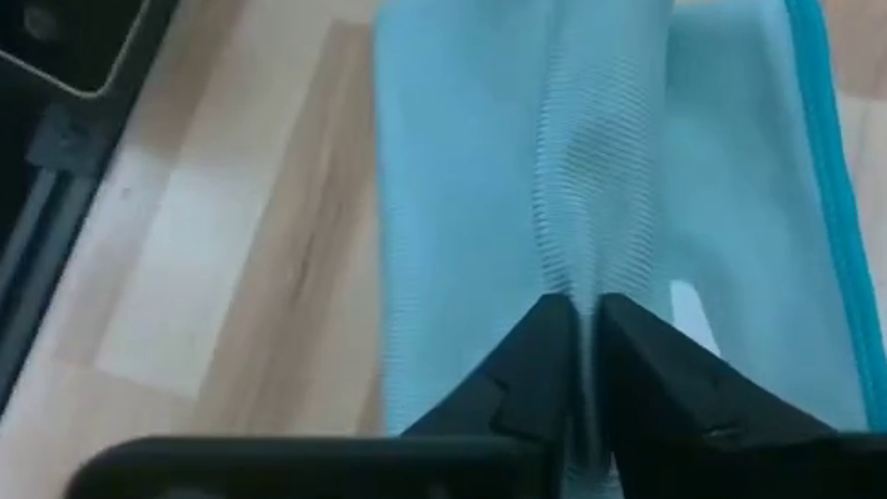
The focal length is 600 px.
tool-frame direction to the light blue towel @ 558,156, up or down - up
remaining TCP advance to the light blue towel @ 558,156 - 0.014 m
